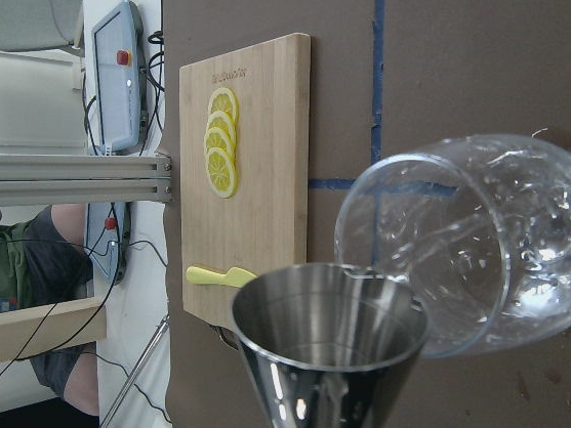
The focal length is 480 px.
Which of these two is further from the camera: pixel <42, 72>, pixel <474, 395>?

pixel <42, 72>

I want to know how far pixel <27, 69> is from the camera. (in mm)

2308 mm

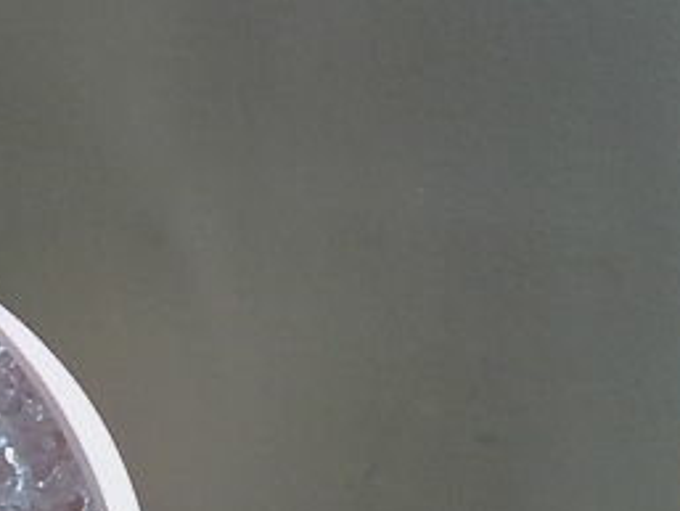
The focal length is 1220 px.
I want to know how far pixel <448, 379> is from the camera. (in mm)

344 mm

